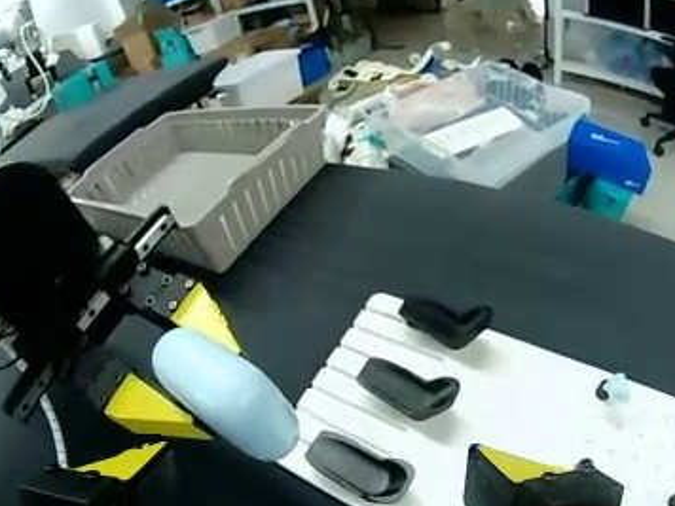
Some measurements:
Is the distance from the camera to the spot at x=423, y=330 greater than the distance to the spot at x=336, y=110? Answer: Nope
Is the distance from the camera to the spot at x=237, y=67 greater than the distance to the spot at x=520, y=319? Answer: Yep
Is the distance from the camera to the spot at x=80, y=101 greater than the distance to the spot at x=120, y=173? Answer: Yep
